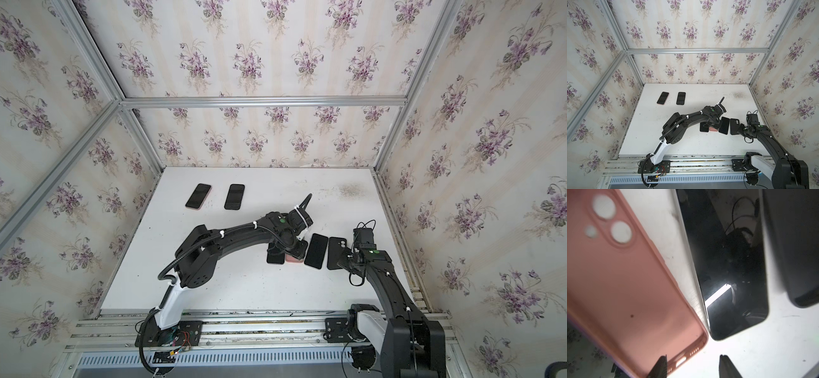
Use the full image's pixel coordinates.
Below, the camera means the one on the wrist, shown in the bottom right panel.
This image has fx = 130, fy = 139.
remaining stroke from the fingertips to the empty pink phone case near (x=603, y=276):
1.2 inches
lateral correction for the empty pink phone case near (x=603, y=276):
left
